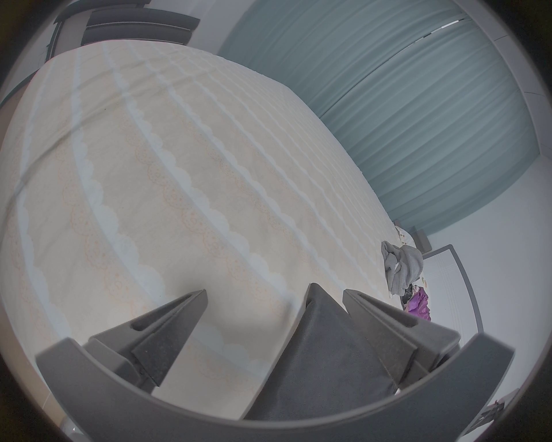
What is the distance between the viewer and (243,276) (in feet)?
0.42

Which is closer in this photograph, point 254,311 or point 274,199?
point 254,311

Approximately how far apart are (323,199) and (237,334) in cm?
27.7

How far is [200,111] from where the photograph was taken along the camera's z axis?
0.18m

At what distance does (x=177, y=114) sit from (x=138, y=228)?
0.17 meters

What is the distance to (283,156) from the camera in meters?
0.28

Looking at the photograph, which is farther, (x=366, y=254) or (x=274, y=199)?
(x=366, y=254)

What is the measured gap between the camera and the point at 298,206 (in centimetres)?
23.1

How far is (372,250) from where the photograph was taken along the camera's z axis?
0.38 meters

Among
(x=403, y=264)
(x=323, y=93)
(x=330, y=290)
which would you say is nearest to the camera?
(x=330, y=290)

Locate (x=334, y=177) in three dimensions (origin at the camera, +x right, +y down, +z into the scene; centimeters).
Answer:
(18.2, -13.4, 42.9)

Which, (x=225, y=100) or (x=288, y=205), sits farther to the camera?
(x=225, y=100)

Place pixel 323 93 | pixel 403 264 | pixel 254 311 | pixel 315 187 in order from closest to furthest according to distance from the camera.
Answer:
pixel 254 311 → pixel 315 187 → pixel 403 264 → pixel 323 93

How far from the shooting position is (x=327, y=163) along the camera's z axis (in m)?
0.45

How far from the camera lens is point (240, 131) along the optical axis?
0.736 feet

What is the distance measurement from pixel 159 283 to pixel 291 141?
37.2cm

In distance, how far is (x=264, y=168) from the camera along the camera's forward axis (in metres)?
0.22

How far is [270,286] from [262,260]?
27 millimetres

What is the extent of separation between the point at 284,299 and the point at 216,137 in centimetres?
22.1

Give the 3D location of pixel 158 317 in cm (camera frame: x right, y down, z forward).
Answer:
(-5.4, 4.4, 5.0)

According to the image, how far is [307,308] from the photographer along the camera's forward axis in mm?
156

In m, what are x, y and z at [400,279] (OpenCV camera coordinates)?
(0.372, 0.172, 0.346)

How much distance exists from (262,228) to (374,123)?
152.0cm
